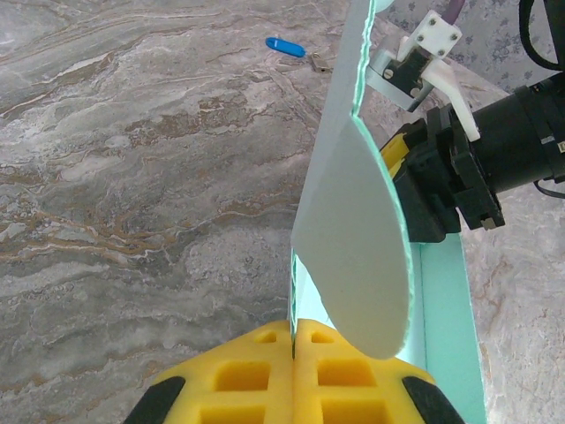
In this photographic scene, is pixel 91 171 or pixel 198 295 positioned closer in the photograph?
pixel 198 295

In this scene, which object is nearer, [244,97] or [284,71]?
[244,97]

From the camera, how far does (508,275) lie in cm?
30.5

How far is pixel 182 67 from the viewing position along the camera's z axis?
331 millimetres

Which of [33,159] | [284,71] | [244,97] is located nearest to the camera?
[33,159]

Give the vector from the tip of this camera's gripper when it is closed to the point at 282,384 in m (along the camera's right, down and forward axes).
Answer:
(-0.002, -0.004, -0.032)

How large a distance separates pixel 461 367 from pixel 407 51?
183 mm

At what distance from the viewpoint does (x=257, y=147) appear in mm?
300

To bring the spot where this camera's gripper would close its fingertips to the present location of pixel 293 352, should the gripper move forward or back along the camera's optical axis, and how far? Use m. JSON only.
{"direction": "back", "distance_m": 0.020}

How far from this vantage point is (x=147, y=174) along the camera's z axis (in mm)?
250

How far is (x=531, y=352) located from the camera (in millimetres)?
263

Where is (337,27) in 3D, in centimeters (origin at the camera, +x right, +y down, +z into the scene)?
(7.2, -26.1, 48.7)

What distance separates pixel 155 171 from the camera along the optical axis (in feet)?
0.83

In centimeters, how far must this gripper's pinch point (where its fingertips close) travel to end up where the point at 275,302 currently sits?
13.4

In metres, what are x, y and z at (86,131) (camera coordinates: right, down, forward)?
(-0.149, -0.060, 0.255)

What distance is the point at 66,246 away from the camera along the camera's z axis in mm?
204

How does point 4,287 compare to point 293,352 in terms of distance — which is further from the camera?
point 4,287

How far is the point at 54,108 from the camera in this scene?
257 millimetres

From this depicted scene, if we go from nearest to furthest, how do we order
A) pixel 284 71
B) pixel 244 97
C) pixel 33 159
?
pixel 33 159, pixel 244 97, pixel 284 71

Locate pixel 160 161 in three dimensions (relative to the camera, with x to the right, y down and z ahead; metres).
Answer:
(-0.095, -0.039, 0.260)

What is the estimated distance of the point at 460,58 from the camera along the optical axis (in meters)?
0.59

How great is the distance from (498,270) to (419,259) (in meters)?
0.10

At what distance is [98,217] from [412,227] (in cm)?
20.3

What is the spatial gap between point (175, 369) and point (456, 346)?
0.627 ft

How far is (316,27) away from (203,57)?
0.637 feet

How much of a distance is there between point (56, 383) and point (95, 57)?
0.867 feet

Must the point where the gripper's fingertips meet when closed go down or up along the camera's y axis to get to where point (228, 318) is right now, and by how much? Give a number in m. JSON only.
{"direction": "down", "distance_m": 0.029}
